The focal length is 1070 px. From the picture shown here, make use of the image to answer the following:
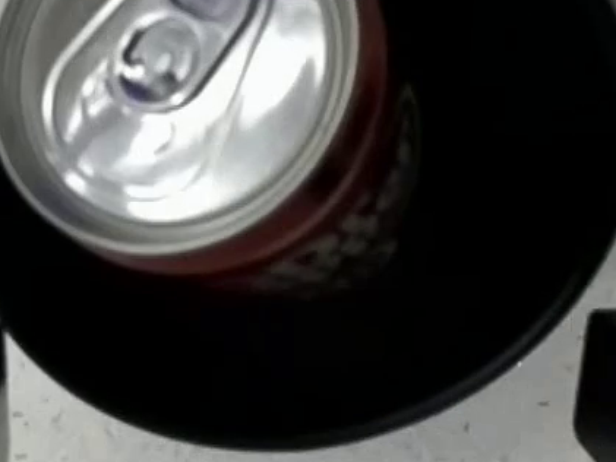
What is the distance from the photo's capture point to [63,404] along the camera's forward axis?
0.931ft

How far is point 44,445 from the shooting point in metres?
0.291

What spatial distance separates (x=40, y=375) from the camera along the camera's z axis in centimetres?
27.9

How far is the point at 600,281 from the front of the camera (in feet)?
0.955
